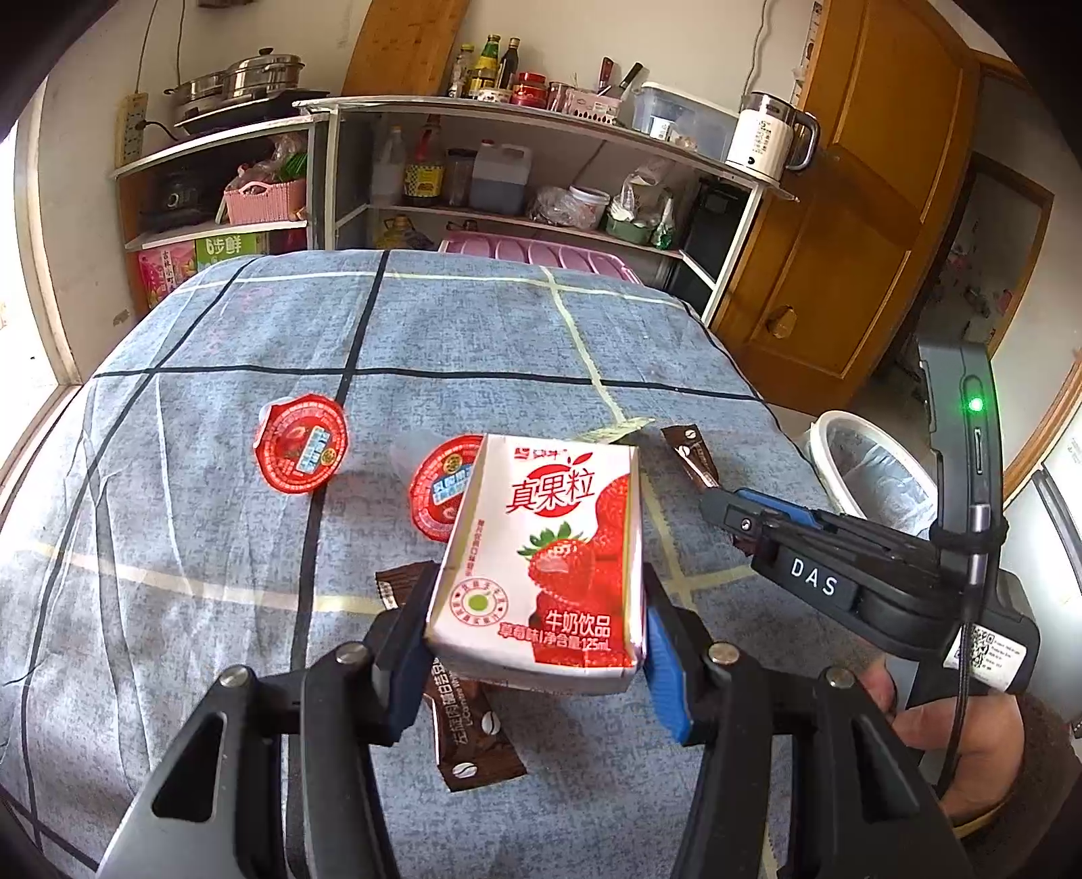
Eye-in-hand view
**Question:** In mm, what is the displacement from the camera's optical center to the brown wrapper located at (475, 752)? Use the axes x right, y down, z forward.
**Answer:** [-19, 92, 110]

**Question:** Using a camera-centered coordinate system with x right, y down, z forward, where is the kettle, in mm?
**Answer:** [522, -733, 643]

